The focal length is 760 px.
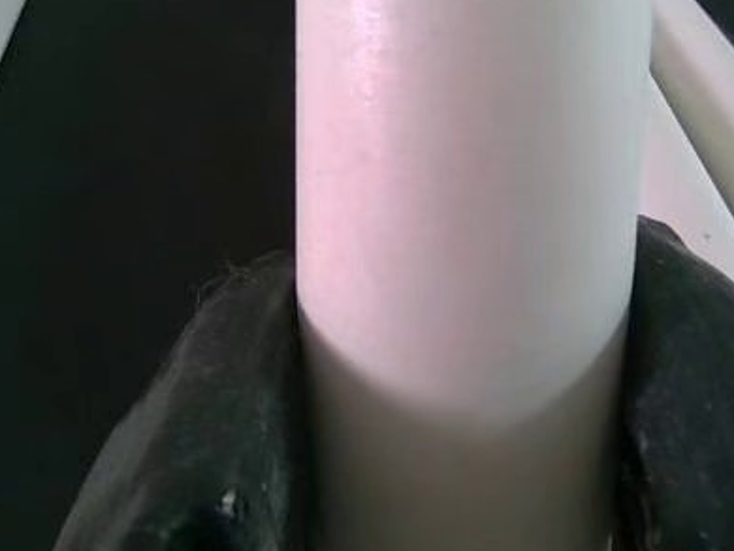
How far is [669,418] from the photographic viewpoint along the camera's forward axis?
0.207ft

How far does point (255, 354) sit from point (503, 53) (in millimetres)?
33

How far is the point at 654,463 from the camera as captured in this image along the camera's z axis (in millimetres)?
63

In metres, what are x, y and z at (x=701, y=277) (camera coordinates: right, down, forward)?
(0.031, 0.000, 0.070)

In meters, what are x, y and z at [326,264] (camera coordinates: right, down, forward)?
(-0.004, -0.001, 0.069)

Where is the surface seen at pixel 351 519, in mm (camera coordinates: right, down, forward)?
(-1, 23, 74)

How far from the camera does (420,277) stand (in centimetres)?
6.4

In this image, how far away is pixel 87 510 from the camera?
6.3 cm

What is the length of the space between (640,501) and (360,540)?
26mm

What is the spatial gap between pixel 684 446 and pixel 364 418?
0.027 m

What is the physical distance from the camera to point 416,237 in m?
0.063

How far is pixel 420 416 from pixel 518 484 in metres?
0.011

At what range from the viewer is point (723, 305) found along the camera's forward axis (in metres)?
0.067

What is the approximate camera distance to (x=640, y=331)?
0.069 m

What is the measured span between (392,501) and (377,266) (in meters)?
0.022

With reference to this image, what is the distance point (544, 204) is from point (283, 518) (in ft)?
0.109

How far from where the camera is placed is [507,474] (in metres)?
0.068

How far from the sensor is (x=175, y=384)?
66mm
